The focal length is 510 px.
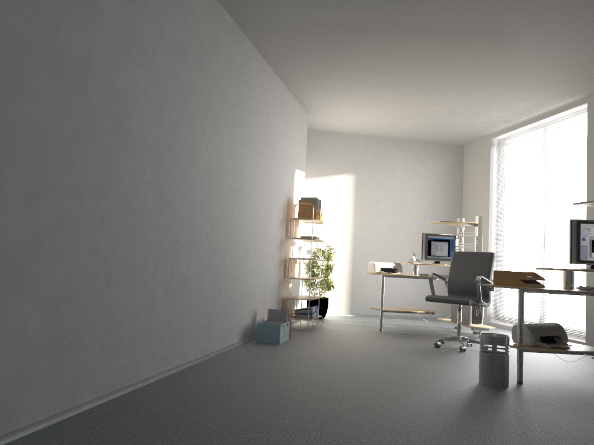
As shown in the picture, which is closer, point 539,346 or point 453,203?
point 539,346

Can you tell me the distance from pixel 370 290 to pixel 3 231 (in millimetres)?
6780

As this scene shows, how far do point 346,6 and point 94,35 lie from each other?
2.29 metres

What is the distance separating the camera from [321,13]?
444 cm

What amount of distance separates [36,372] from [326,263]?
6.11 meters

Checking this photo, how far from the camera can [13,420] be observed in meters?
2.30

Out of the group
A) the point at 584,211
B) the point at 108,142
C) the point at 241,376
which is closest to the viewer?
the point at 108,142

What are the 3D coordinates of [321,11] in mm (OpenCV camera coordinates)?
(212, -1812, 4419)

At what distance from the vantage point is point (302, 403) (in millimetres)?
3071

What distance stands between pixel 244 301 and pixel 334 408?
2294 millimetres

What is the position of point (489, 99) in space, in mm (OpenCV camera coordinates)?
(2434, -1549, 6493)

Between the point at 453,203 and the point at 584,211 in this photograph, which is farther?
the point at 453,203

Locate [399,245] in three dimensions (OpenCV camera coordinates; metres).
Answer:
(1.72, 0.38, 8.59)

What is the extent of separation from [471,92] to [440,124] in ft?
4.78

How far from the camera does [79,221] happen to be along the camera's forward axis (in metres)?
2.69

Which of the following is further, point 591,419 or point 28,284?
point 591,419

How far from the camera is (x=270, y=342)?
5212mm

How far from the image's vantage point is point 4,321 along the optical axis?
2.23 meters

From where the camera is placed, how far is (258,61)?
17.6 feet

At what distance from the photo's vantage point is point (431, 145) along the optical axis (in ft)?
29.0

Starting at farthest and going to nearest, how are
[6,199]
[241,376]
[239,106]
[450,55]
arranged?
[450,55], [239,106], [241,376], [6,199]

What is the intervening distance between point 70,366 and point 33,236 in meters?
0.73

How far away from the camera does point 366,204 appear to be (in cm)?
851
